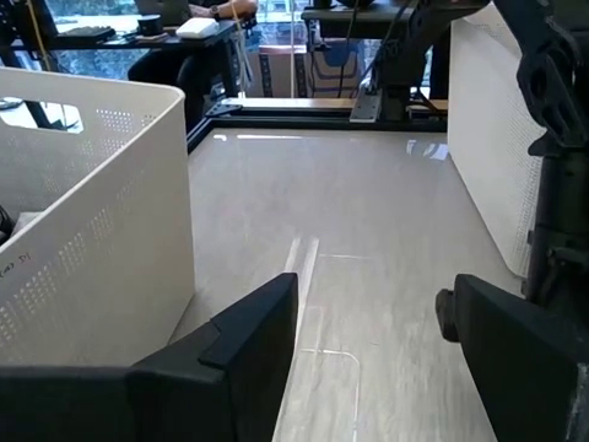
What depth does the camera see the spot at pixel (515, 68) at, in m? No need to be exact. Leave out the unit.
0.38
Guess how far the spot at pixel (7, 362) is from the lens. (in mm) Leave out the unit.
200
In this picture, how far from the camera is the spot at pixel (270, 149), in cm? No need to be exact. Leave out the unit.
76
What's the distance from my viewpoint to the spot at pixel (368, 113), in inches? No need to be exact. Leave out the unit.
31
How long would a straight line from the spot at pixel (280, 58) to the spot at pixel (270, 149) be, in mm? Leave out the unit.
2826
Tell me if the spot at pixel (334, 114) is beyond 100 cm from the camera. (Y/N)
N
